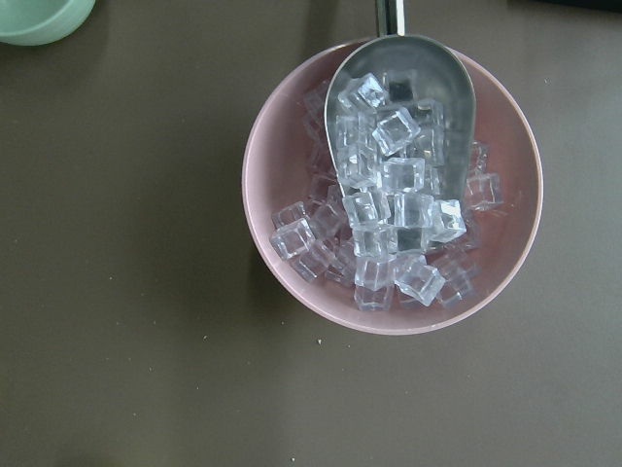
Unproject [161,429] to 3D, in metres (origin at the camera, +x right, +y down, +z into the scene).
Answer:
(-0.128, 0.168, 0.382)

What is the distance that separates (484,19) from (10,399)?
53.9 centimetres

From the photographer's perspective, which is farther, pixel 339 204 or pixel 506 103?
pixel 339 204

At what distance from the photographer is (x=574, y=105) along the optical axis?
15.72 inches

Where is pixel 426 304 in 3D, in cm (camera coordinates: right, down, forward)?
(7.6, 4.8, 29.8)

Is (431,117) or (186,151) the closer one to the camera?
(431,117)

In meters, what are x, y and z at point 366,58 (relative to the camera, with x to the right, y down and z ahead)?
(0.036, -0.113, 0.294)

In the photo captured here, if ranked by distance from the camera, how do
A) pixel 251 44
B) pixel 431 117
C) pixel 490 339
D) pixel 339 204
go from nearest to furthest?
pixel 431 117, pixel 339 204, pixel 490 339, pixel 251 44

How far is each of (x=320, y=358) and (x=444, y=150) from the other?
0.200 meters

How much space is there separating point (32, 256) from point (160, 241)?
116mm

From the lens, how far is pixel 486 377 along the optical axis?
38.0cm

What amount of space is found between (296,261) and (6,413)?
0.295 m

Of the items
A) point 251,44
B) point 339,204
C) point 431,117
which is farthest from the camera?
point 251,44

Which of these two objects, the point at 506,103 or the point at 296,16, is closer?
the point at 506,103

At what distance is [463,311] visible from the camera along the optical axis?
0.309m

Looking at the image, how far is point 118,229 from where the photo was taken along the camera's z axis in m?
0.399

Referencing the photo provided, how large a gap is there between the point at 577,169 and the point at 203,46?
353 mm

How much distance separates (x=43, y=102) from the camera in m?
0.412

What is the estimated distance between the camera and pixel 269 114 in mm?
302

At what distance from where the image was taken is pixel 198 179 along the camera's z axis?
0.401 m

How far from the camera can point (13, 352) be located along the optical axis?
392 millimetres

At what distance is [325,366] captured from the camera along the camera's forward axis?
38.4 cm

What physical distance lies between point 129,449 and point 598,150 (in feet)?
1.581
